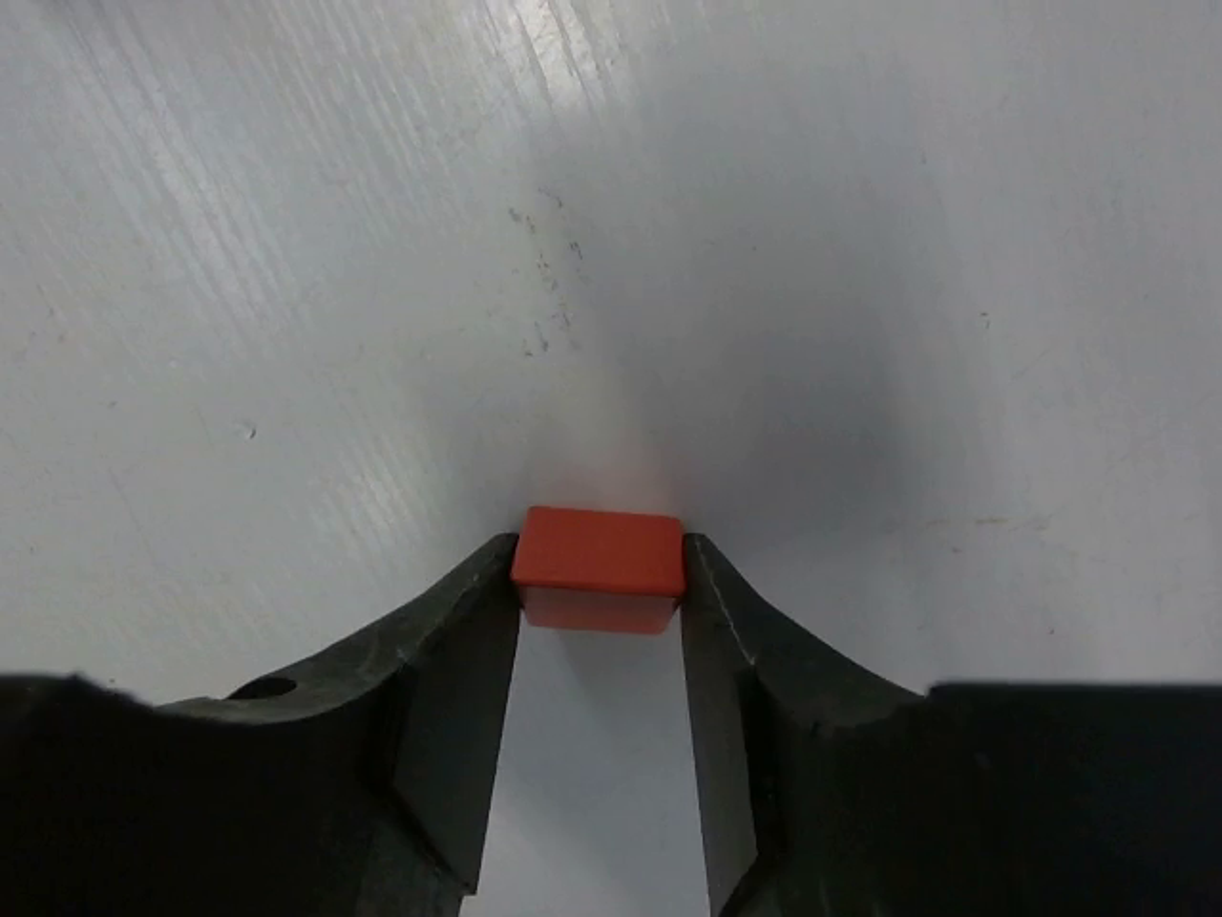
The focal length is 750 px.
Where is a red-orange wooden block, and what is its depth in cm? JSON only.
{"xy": [600, 551], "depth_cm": 13.6}
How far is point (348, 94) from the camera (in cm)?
11.8
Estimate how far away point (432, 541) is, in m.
0.149
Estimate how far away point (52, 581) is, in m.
0.153
